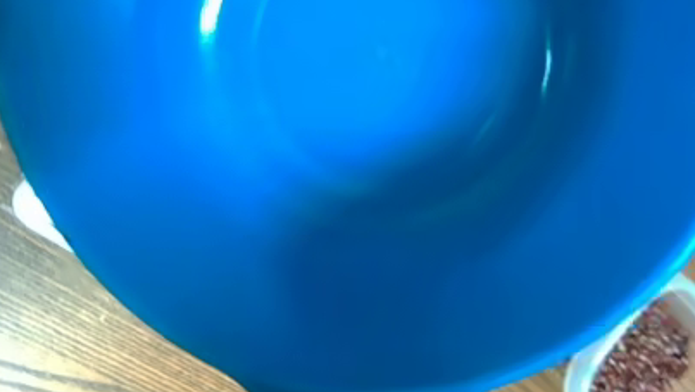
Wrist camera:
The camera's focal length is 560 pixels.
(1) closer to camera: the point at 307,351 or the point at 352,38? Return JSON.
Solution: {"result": "point at 307,351"}
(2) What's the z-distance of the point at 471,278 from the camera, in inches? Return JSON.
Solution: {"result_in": 3.5}
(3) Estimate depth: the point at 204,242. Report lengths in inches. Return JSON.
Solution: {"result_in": 3.5}
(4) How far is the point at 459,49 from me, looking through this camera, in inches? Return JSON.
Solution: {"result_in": 4.0}
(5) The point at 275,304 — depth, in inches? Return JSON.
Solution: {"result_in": 3.3}
